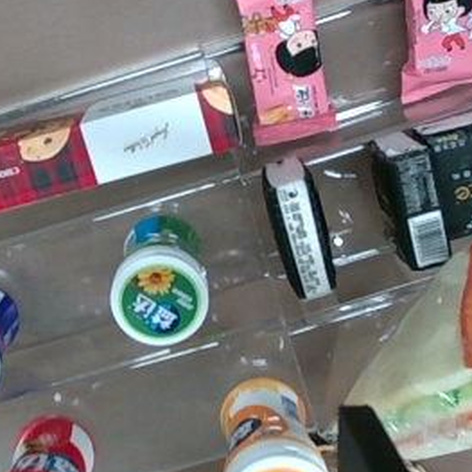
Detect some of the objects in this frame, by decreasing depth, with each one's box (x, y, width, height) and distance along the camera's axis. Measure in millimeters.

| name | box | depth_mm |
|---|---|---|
| small black box | [262, 156, 74, 144] | 400 |
| small black box | [370, 133, 80, 138] | 399 |

